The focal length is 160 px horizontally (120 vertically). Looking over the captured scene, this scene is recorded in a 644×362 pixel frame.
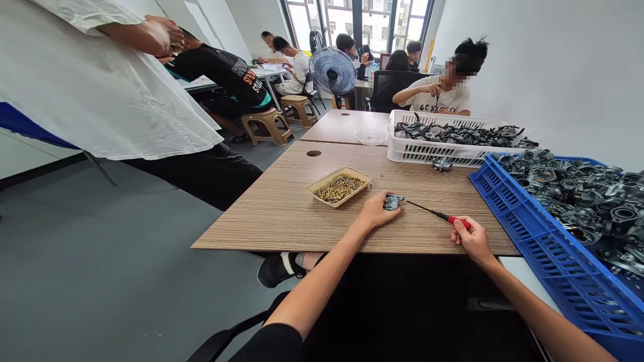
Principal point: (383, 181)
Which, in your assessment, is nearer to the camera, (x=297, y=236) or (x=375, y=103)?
(x=297, y=236)

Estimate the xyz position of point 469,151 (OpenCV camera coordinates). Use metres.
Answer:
(0.328, -0.151, 0.614)

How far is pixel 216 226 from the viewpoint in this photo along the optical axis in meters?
0.395

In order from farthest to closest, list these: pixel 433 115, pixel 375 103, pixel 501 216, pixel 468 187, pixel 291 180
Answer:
pixel 375 103 > pixel 433 115 > pixel 468 187 > pixel 291 180 > pixel 501 216

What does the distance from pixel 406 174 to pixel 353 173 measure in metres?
0.218

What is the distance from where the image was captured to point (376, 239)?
0.395 m

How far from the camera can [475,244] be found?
0.349 metres

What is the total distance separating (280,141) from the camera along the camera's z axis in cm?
190.7

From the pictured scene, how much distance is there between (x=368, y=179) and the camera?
1.666 ft

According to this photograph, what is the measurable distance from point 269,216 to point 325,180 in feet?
0.638

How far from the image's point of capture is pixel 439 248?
0.393 m

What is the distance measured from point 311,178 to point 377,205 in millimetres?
305

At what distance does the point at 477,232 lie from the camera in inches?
14.43

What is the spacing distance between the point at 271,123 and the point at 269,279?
2074mm

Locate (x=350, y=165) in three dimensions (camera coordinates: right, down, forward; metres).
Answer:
(-0.150, -0.092, 0.705)

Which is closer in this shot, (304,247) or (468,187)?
(304,247)

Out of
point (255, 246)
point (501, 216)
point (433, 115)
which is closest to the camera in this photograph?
point (255, 246)

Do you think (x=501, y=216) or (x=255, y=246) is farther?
(x=501, y=216)

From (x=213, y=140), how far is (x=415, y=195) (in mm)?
860

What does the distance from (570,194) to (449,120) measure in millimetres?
688

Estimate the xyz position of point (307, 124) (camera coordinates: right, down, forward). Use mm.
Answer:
(-1134, -1106, 2353)

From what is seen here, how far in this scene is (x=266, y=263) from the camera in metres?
0.447

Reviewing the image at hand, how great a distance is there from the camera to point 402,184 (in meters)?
0.582
